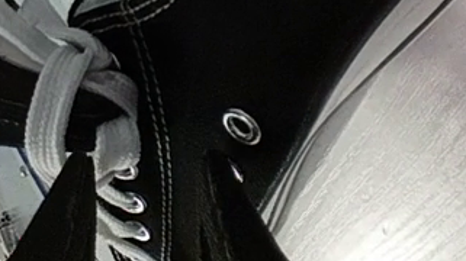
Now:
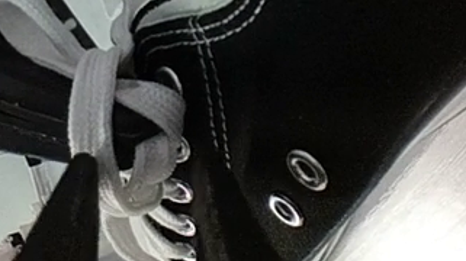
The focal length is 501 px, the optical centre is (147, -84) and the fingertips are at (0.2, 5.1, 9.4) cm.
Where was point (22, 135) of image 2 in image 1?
out of view
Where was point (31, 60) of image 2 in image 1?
out of view
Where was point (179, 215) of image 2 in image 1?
[126, 192]
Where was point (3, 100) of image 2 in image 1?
out of view
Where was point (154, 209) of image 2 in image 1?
[102, 188]
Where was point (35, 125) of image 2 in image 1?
out of view
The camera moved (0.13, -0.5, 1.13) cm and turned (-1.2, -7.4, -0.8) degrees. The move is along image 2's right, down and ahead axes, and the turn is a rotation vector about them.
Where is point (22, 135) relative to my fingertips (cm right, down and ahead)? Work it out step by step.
Match in image 1: out of view, so can't triangulate
Depth ≈ 10.1 cm
Right of the camera ≈ -2.8 cm
Down from the camera ≈ 4.8 cm
From the fingertips = (right, down, depth) - fingertips = (-2.8, 4.8, 10.1) - (0.2, 5.1, 9.4) = (-3.0, -0.3, 0.7) cm
Between the fingers? maybe
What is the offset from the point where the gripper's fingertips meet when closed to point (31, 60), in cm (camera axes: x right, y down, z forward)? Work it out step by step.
Match in image 1: out of view, so can't triangulate
Depth ≈ 10.8 cm
Right of the camera ≈ -2.6 cm
Down from the camera ≈ 3.3 cm
From the fingertips = (right, down, depth) - fingertips = (-2.6, 3.3, 10.8) - (0.2, 5.1, 9.4) = (-2.8, -1.8, 1.4) cm
Between the fingers? no
